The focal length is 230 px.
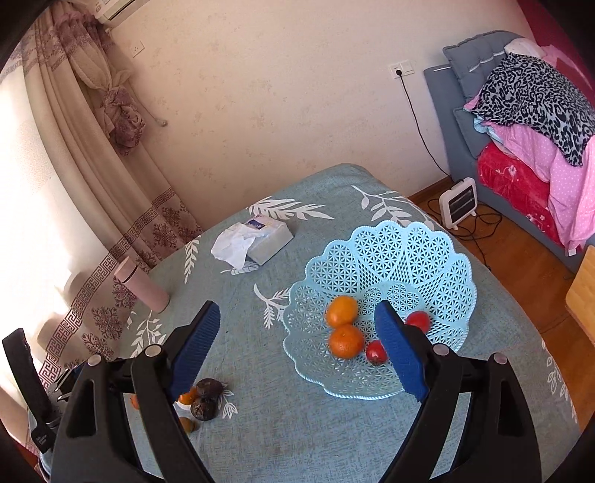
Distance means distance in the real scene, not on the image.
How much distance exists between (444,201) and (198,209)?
1.415 metres

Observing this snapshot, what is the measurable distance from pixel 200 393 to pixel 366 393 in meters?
0.222

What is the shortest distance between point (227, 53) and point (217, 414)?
1.388m

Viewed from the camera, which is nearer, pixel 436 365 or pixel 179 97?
pixel 436 365

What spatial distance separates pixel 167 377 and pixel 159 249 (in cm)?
101.7

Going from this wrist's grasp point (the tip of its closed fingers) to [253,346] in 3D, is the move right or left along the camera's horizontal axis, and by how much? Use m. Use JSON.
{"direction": "left", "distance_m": 0.063}

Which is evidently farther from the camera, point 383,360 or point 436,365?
point 383,360

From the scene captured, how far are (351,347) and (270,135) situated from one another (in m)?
1.156

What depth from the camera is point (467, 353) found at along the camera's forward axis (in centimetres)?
15.9

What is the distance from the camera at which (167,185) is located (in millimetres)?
1128

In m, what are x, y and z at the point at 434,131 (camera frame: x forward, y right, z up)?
(1.190, 0.935, 0.753)

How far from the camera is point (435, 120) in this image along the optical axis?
3.770 feet

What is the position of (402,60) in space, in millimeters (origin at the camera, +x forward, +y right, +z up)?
(929, 648, 1104)

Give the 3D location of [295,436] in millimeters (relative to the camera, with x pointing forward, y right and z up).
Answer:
(184, 0, -211)

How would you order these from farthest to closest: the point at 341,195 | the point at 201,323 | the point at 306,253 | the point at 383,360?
the point at 341,195 → the point at 306,253 → the point at 383,360 → the point at 201,323

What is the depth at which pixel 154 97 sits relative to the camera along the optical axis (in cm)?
89.0

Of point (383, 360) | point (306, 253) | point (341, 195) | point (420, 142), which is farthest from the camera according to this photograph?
point (420, 142)

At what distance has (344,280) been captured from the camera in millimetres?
306

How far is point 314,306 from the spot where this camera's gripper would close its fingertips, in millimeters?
169

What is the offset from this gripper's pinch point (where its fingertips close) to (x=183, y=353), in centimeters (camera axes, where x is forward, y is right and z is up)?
(-5.6, -4.4, -0.6)

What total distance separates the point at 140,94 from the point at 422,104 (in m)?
1.690

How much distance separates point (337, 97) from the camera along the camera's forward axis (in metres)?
1.052

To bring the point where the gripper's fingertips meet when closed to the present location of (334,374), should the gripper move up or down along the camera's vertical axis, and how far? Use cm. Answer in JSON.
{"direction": "down", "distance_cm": 9.7}

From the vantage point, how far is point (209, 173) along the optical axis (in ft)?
3.881

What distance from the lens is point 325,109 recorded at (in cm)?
108.2

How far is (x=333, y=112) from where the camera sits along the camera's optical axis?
1.096m

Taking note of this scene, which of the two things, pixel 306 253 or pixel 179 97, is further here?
pixel 179 97
